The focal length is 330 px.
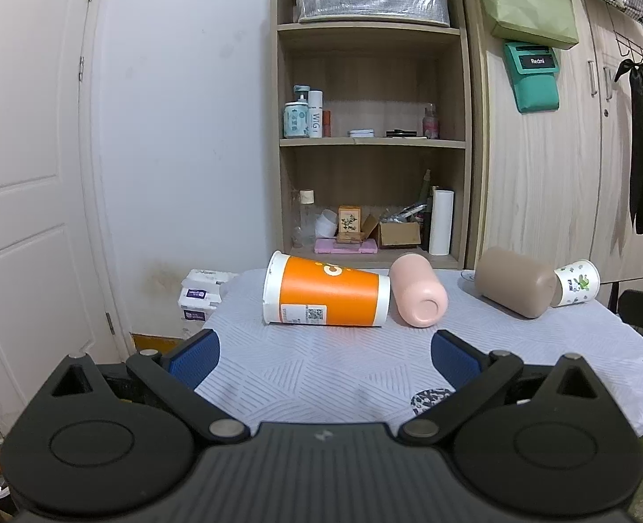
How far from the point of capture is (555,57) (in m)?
0.516

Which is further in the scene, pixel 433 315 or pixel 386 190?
pixel 386 190

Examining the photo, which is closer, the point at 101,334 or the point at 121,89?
the point at 121,89

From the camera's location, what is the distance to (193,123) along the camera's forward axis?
3.465ft

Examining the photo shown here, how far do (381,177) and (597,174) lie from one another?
672mm

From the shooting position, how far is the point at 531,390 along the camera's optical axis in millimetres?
81

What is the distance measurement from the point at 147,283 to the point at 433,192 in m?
1.155

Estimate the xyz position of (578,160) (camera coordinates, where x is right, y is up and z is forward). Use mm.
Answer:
(662, 254, 631)

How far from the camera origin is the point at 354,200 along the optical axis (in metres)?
1.043

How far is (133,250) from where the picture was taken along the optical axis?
47.92 inches

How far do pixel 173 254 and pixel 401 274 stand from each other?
106.8cm

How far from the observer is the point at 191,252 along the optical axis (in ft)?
3.986

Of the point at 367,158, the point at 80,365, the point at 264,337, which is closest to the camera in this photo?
the point at 80,365

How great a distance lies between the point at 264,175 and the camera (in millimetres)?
1108

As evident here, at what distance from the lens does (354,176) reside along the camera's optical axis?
3.340 feet

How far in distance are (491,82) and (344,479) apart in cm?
80.5

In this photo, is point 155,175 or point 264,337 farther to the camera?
point 155,175

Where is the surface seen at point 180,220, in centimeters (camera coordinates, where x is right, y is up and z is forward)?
(-53.8, 15.3, 117.6)

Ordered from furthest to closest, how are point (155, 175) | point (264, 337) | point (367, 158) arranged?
point (155, 175), point (367, 158), point (264, 337)

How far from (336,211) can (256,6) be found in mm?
809

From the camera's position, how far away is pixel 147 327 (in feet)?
4.384

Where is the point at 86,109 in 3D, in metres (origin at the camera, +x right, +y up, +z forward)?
(-0.928, 0.591, 0.958)

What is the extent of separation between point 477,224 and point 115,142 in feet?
4.260
